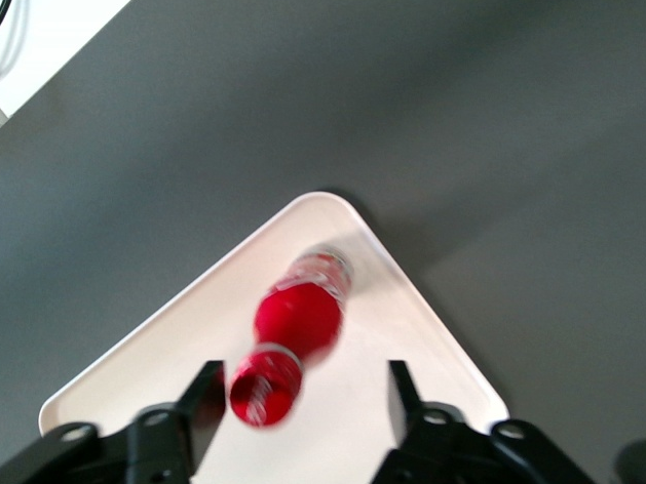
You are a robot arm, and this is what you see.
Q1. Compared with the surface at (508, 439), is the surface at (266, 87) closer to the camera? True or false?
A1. false

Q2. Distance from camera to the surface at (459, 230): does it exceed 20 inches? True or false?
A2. false

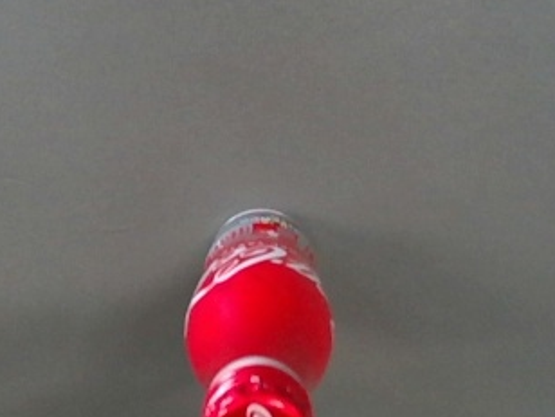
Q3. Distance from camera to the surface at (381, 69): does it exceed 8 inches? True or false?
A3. true

